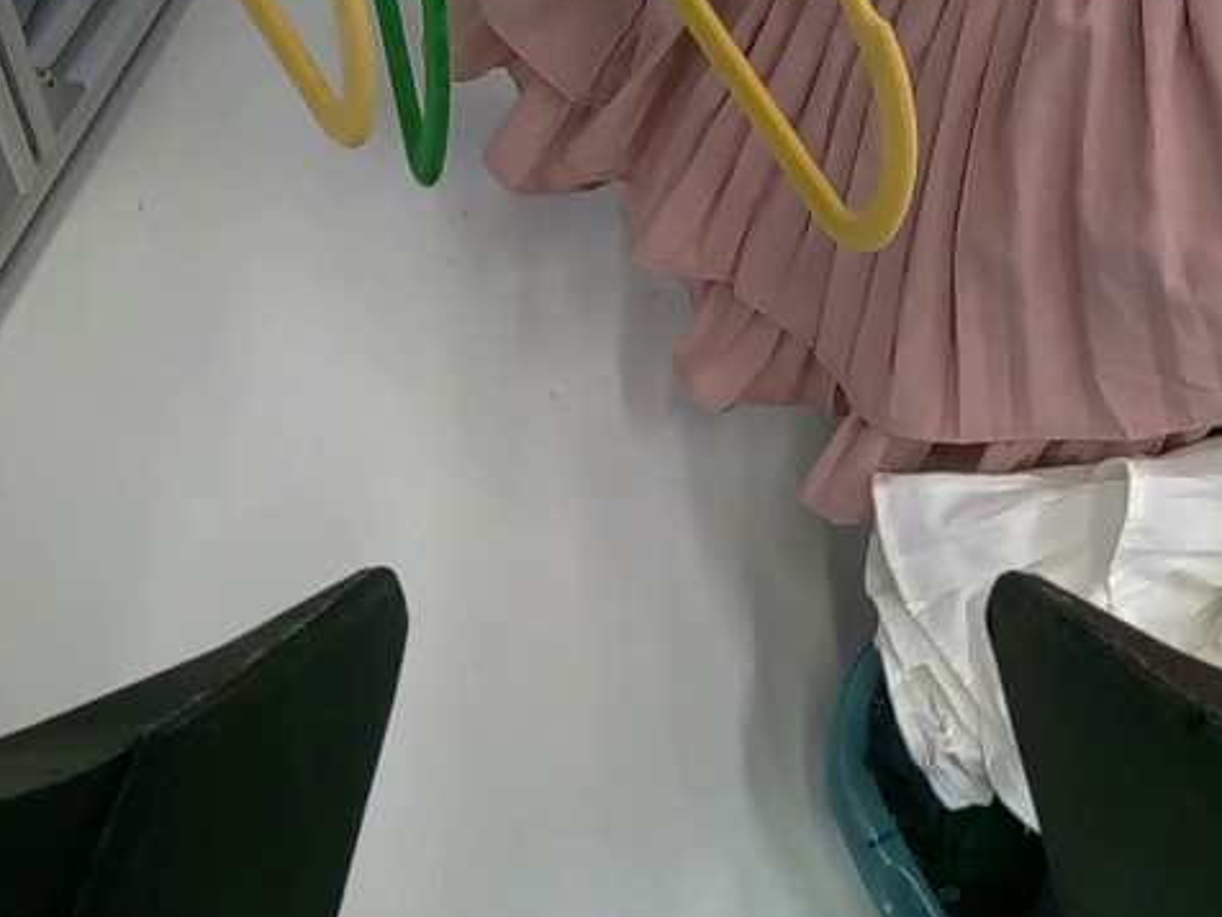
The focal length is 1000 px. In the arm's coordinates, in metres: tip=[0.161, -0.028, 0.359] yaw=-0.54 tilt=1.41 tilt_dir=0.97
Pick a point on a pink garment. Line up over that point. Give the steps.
Pink garment: at (1161, 245)
Where the gripper would land: (453, 895)
Error right in the picture ≈ 0.171 m
Error up in the picture ≈ 0.166 m
Picture right, in the arm's axes = (cos(yaw), sin(yaw)) = (cos(-0.54), sin(-0.54)) = (0.858, -0.514)
Picture up, in the arm's axes = (-sin(yaw), cos(yaw)) = (0.514, 0.858)
Move = error right · picture right + error up · picture up = 0.171 · (0.858, -0.514) + 0.166 · (0.514, 0.858) = (0.232, 0.055) m
New position = tip + move = (0.161, -0.028) + (0.232, 0.055) = (0.393, 0.027) m
Length of the move = √(0.232² + 0.055²) = 0.238 m
Lined up to begin with (within 0.02 m)? 0.238 ≥ 0.02, so no
